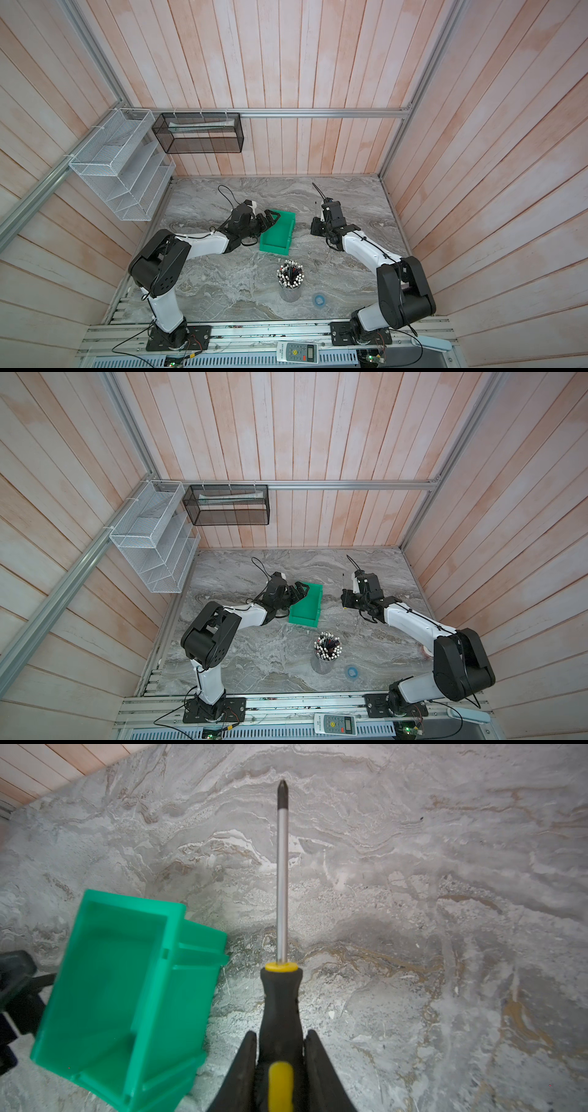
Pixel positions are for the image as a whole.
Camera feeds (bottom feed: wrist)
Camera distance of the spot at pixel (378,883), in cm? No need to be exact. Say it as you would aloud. eighteen centimetres
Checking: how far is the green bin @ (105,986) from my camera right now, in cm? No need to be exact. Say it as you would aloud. twenty-one centimetres
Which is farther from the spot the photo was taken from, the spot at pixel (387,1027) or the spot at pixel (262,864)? the spot at pixel (262,864)
